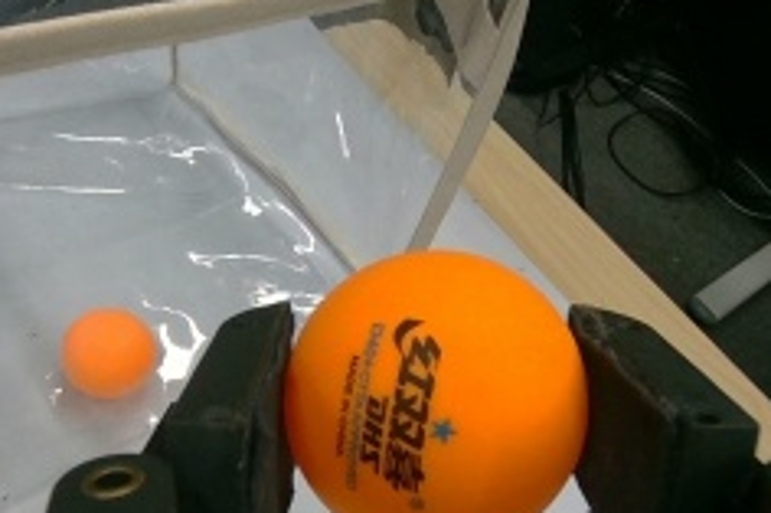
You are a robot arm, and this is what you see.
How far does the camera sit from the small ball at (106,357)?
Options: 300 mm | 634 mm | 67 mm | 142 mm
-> 300 mm
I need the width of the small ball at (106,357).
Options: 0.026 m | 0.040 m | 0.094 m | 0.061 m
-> 0.040 m
